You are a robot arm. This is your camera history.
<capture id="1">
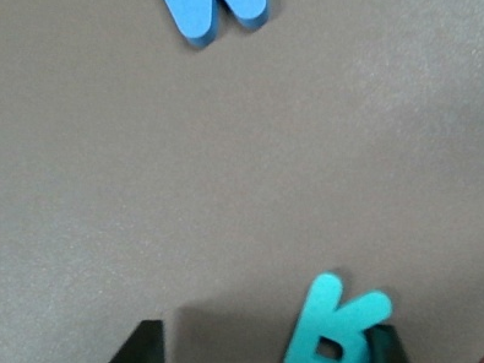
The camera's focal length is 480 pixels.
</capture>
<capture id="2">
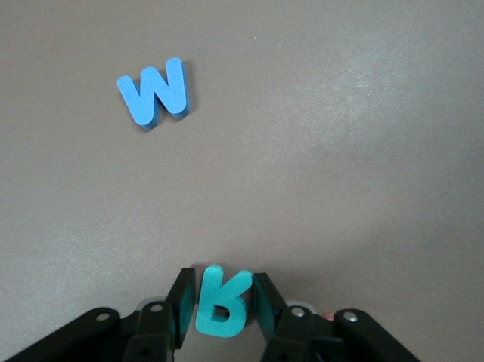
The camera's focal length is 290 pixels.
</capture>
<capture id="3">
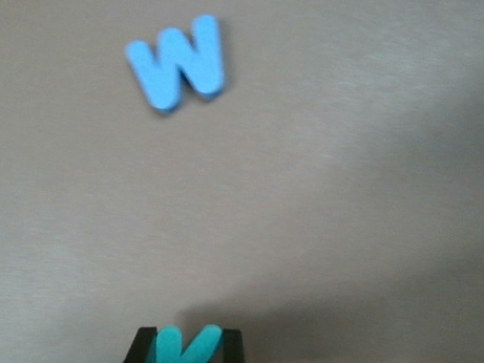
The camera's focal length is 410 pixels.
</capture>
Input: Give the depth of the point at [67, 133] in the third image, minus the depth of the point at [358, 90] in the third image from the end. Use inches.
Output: 0.9 in.
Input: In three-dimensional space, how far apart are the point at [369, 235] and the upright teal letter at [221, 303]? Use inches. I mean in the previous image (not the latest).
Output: Approximately 3.3 in.
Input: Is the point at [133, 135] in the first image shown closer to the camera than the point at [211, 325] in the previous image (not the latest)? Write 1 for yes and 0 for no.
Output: 0
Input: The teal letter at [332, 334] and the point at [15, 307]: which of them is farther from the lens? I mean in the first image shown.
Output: The point at [15, 307].
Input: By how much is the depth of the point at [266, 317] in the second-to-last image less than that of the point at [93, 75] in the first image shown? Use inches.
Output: 2.1 in.
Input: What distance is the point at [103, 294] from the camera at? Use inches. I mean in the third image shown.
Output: Approximately 6.6 in.
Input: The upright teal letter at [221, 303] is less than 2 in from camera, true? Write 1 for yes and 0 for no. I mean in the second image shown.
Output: 0
